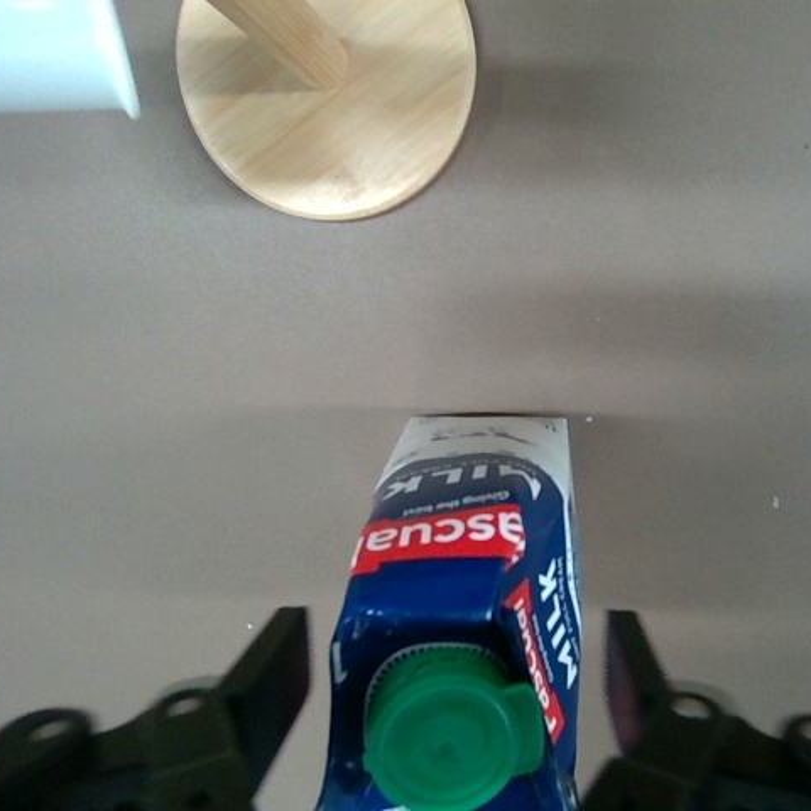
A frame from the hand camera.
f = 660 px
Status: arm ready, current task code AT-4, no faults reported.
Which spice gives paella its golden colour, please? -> Saffron
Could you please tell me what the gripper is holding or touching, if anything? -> The gripper doesn't clearly hold anything yet, but its open jaws are on either side of a milk carton.
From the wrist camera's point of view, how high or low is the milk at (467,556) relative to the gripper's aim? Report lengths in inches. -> 1.3 in up
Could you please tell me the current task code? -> The current task code is AT-4.
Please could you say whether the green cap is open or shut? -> The green cap is shut.
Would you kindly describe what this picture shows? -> A blue, white and red Pascual milk carton stands on a grey-brown surface between two black gripper jaws, with a round wooden base and part of a white object behind it.
